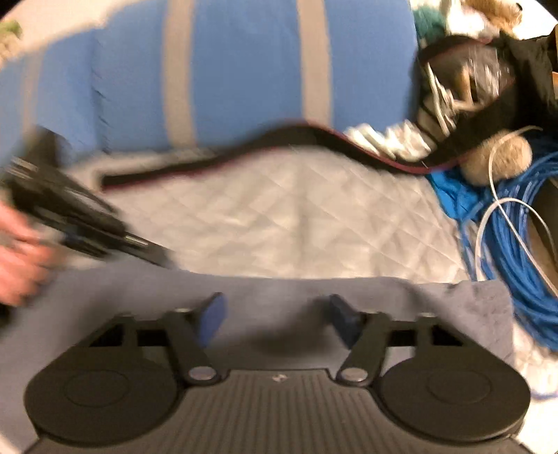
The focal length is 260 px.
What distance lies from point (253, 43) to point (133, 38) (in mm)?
207

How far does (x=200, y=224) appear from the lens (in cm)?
28.9

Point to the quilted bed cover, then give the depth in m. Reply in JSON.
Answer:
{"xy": [286, 210], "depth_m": 0.287}

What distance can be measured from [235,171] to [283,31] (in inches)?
8.96

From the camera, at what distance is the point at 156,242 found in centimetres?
27.2

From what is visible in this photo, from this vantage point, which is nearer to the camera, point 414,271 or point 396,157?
point 414,271

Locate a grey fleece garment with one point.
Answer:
(286,286)

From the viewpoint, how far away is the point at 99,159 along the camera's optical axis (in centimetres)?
38.6

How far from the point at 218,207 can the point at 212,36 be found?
0.27 m

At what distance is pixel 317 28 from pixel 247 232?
12.50 inches

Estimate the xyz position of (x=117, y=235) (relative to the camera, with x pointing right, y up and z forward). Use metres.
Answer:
(-0.130, 0.001, 0.183)

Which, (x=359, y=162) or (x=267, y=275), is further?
(x=359, y=162)

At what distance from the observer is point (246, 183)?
1.040ft

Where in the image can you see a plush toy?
[499, 157]

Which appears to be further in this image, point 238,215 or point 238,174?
point 238,174

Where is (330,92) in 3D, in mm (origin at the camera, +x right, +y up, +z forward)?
(79, 216, 339)

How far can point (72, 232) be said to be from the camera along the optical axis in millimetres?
159

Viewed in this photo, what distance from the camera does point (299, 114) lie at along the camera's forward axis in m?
0.36

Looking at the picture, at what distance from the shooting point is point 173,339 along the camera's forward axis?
0.07m

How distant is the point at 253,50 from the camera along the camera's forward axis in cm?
30.6
